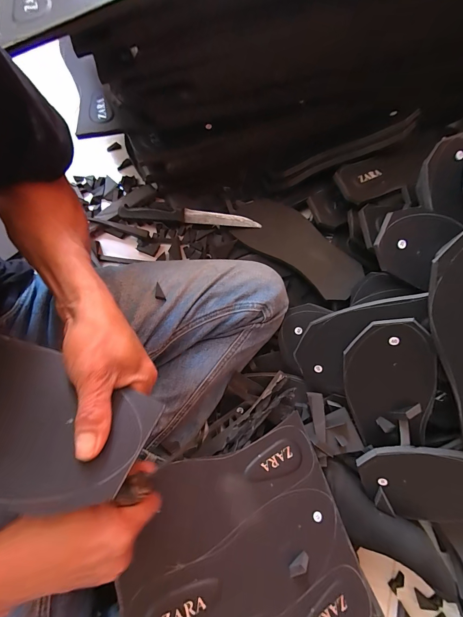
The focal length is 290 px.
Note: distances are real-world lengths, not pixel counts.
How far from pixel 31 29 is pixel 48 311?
0.28 metres

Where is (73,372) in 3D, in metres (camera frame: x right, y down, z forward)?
(-0.114, 0.047, 0.206)

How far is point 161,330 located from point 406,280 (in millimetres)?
318

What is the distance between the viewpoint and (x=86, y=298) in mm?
233

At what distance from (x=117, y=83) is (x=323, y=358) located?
48.5 centimetres

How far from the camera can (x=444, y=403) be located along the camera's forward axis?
368 mm

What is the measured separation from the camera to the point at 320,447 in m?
0.38

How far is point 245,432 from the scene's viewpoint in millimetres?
404

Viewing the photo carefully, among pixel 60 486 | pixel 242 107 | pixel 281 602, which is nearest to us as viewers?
pixel 60 486

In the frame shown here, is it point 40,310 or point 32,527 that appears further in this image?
point 40,310

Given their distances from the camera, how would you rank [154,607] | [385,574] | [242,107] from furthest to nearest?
[242,107], [385,574], [154,607]

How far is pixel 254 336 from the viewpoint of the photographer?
40.0 centimetres

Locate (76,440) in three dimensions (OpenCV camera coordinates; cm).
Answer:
(-10.7, 9.1, 19.4)

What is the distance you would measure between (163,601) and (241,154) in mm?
652

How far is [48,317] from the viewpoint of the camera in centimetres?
35.4

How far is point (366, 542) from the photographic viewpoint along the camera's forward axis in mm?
358

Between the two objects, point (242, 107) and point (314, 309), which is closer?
point (314, 309)

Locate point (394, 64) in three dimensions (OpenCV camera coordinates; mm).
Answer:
(270, -402, 498)

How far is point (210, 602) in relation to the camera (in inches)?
11.40

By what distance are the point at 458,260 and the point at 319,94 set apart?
40.2cm

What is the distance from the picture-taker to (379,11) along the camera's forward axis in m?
0.42

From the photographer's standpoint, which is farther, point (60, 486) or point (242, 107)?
point (242, 107)

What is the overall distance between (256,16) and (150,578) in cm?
65.0
